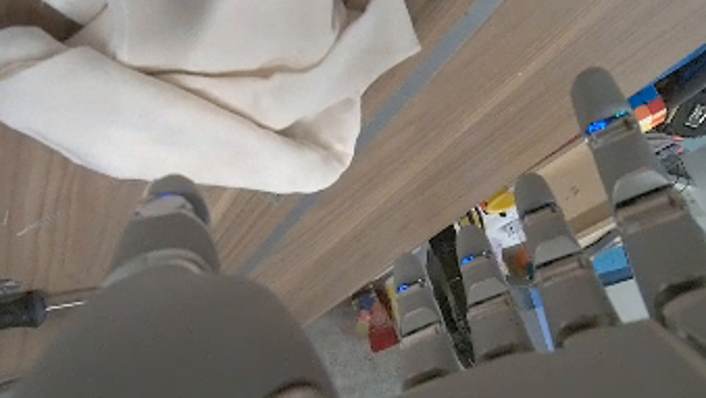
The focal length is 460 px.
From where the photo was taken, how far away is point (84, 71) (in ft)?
0.642

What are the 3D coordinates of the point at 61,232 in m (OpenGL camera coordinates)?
(-0.212, -0.024, -0.350)

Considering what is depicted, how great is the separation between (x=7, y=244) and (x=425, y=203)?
381 millimetres

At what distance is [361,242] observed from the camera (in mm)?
576

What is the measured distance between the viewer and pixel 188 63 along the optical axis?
0.218m

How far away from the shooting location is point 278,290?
630 mm

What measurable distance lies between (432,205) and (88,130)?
39.0cm

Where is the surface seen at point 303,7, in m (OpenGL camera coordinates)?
(-0.021, 0.074, -0.206)

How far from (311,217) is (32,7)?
290 millimetres

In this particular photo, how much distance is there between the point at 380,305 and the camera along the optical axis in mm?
1109

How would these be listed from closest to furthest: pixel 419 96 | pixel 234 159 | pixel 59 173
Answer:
pixel 234 159 → pixel 59 173 → pixel 419 96

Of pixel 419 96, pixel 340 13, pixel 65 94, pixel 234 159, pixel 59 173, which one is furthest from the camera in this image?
pixel 419 96

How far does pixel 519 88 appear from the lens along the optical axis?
38.3 cm

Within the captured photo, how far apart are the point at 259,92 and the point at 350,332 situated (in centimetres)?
101.1

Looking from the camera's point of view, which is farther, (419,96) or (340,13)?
(419,96)

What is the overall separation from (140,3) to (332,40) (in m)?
0.080

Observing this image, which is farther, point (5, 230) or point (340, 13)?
point (5, 230)

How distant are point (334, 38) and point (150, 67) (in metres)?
0.083

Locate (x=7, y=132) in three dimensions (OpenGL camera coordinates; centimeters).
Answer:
(-18.0, 3.1, -25.6)

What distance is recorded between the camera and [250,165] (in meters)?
0.271

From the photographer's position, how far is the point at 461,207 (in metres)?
0.581

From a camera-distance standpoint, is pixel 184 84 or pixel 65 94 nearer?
pixel 65 94

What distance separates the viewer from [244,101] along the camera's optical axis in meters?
0.244
